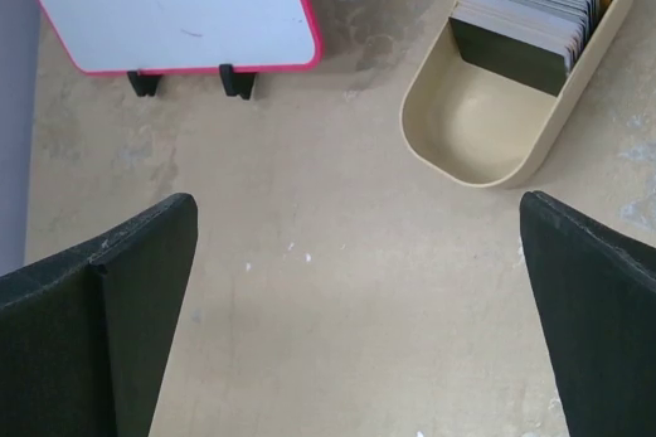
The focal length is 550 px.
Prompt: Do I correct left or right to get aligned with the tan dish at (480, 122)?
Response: right

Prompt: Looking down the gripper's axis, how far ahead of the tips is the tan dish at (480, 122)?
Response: 187 millimeters

